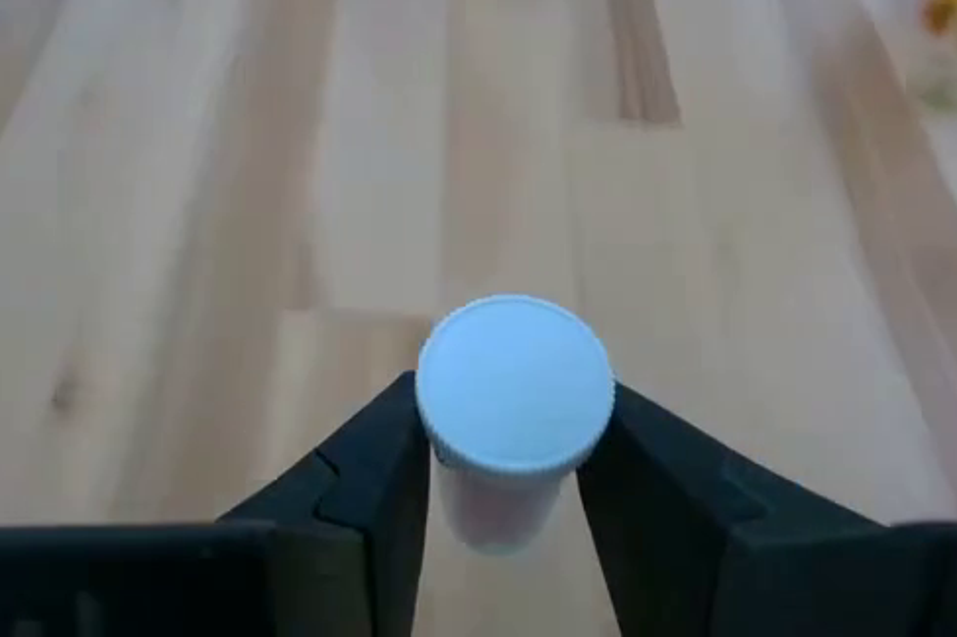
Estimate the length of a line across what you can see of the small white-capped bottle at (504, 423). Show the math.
Real size ~ 2.4 cm
Opposite edges: (433, 442), (613, 394)
Size in pixels = sqrt((613 - 433)**2 + (442 - 394)**2) = 186 px
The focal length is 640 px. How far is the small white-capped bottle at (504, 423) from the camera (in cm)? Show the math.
Distance = focal length * real size / size in pixels = 640 * 2.4 / 186 = 8.3 cm
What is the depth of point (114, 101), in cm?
23.1
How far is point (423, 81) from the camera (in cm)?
23.9
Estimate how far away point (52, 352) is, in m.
0.182
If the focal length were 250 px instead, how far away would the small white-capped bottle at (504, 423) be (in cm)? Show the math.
Distance = focal length * real size / size in pixels = 250 * 2.4 / 186 = 3.2 cm
